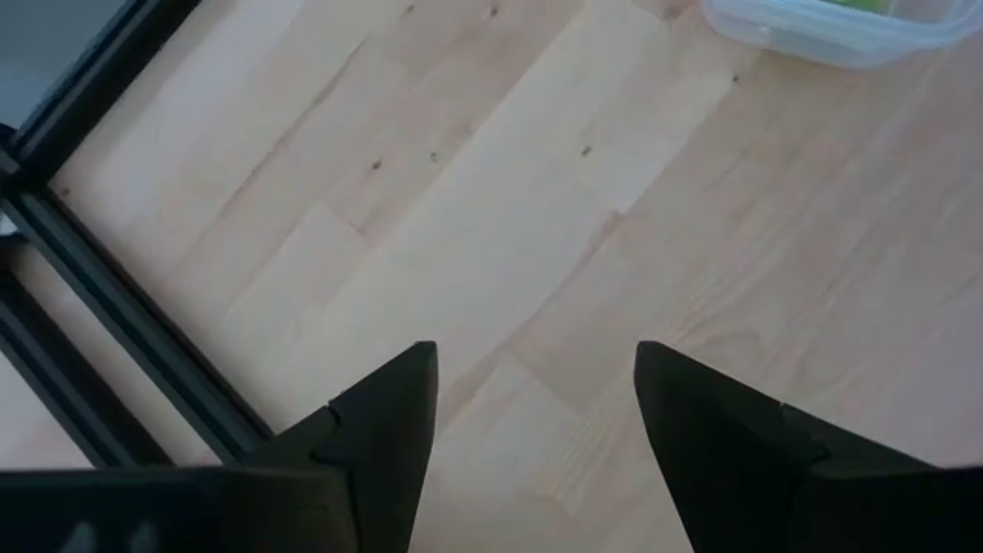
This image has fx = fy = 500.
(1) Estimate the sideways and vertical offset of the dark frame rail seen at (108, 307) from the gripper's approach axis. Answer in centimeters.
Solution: left by 23.0 centimeters, down by 5.4 centimeters
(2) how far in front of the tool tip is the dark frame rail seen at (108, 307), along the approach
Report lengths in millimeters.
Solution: 160 millimeters
